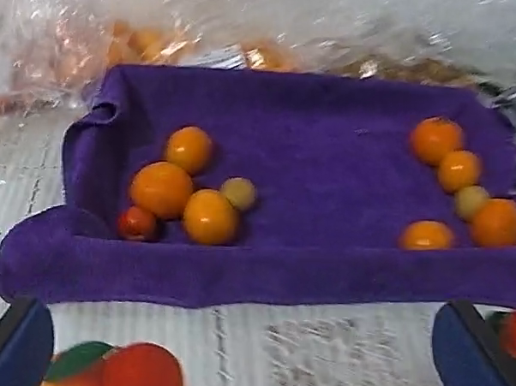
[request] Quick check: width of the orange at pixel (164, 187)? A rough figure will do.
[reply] It's about 4 cm across.
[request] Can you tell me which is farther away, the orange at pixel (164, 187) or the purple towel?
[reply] The purple towel sits farther back.
